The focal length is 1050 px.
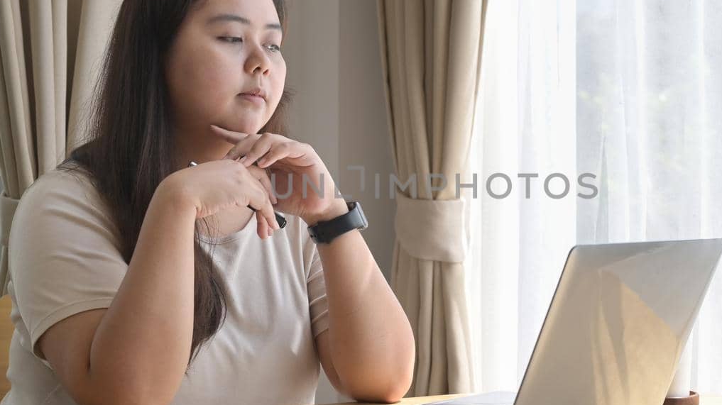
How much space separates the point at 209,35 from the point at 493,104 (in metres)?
1.19

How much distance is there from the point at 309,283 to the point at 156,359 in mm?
429

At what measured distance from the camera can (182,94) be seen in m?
1.64

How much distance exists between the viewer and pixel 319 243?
1.56m

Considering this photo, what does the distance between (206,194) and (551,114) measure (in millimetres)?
1263

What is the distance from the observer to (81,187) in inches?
60.6

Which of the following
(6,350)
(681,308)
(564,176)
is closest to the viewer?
(681,308)

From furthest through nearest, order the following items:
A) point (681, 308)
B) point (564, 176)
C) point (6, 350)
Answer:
point (564, 176), point (6, 350), point (681, 308)

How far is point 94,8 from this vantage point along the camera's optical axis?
2.72 meters

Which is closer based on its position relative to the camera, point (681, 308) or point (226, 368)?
point (681, 308)

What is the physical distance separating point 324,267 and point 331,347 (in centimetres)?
12

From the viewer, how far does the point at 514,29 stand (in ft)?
8.56

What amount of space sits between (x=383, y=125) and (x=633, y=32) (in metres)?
1.08

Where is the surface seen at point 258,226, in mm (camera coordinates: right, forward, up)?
(-140, 1461, -33)

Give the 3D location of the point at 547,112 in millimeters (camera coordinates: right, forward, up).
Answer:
(442, 2459, 214)

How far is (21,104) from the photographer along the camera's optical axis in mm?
2604

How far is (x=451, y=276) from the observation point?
2690 mm

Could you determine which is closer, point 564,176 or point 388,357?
point 388,357

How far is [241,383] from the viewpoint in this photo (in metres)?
1.56

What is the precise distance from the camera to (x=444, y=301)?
2.70 m

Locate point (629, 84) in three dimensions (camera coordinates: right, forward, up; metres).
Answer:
(0.57, 2.18, 0.25)

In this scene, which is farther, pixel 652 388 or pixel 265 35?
pixel 265 35

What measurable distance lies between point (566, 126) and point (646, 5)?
37 centimetres
